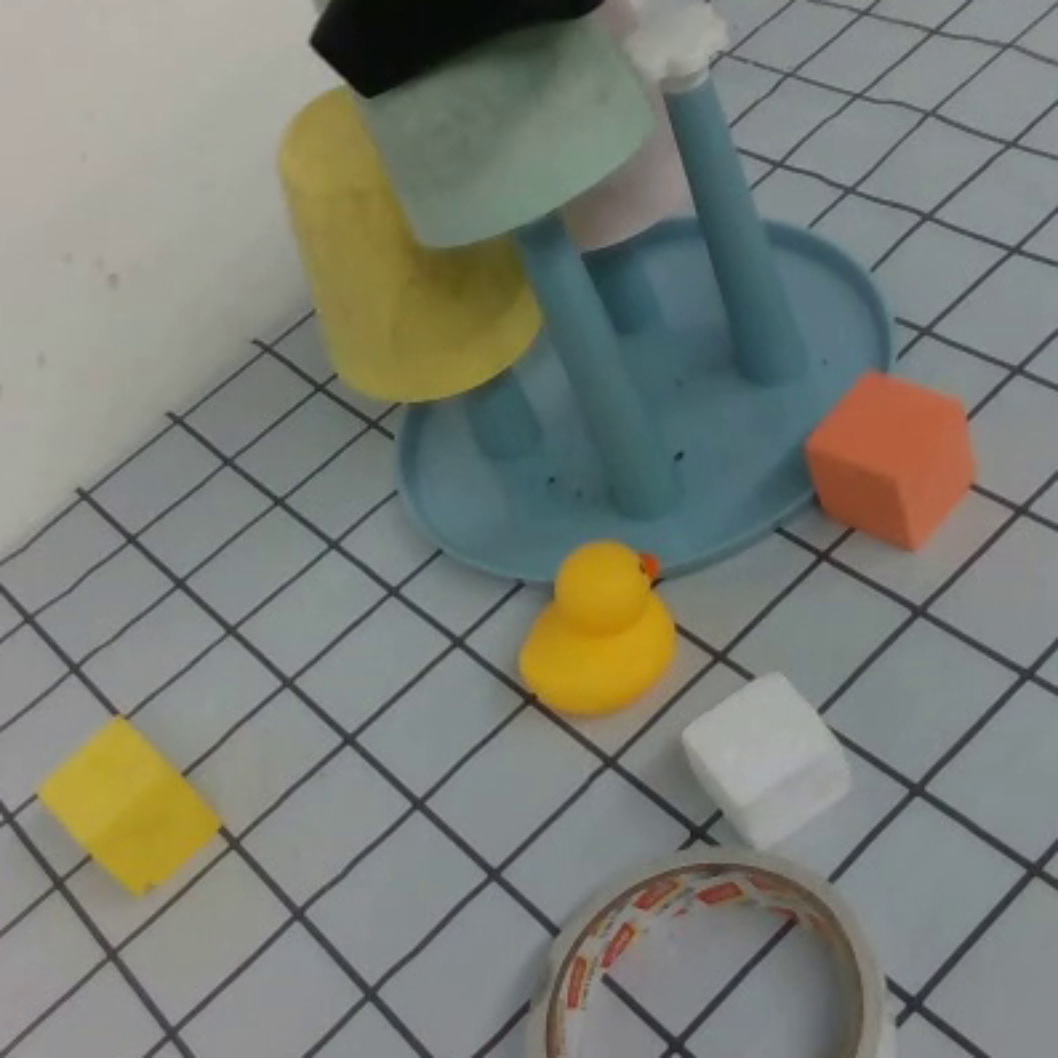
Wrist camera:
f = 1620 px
Suppose you tipped the photo onto its side so its top edge faced right. Which of the yellow block at (129, 808) or the yellow duck would sit nearer the left edge?
the yellow block
If the yellow block at (129, 808) and the yellow duck traded places in a tray, with the yellow block at (129, 808) moving to where the yellow duck is, which way in the image would the yellow block at (129, 808) move, right or left?
right
Suppose a haze effect is added that grows stronger toward the bottom of the picture; which of the yellow duck or the yellow block at (129, 808) looks hazier?
the yellow block
Suppose a straight sweep across the picture passes the yellow block at (129, 808) and then the yellow duck. Does it end on the right or left side?
right
